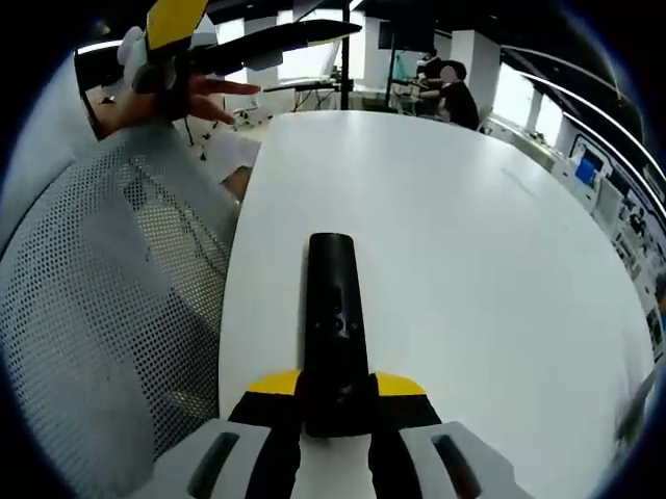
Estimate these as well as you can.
Prompt: What depth does the camera see the spot at pixel 460,418 at?
1) 0.101 m
2) 0.157 m
3) 0.065 m
Response: 1

Prompt: Is it more than 0.1 m from the camera to the spot at pixel 377,343?
1) No
2) Yes
Response: 2

Prompt: what depth is the spot at pixel 395,177 at
1) 0.138 m
2) 0.095 m
3) 0.201 m
4) 0.292 m
Response: 4

Prompt: what depth is the spot at pixel 373,273 at
1) 0.178 m
2) 0.088 m
Response: 1

Prompt: What's the depth to the spot at pixel 483,208?
1) 0.084 m
2) 0.177 m
3) 0.257 m
4) 0.122 m
Response: 3

Prompt: Depth estimate for the spot at pixel 407,344, please.
1) 0.139 m
2) 0.094 m
3) 0.304 m
4) 0.206 m
Response: 1

Prompt: Does the spot at pixel 423,343 fall at a range of less than 0.084 m from the camera?
1) No
2) Yes
Response: 1

